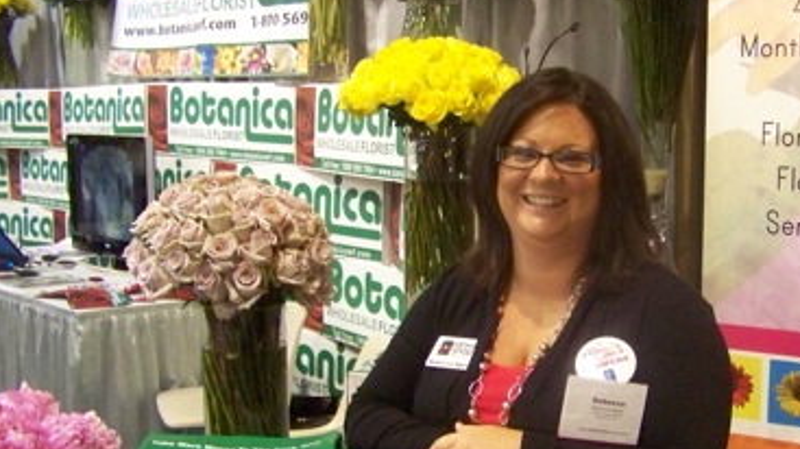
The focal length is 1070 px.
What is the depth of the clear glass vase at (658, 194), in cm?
255.3
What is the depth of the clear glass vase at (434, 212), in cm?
253.9
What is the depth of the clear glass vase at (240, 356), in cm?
185.5
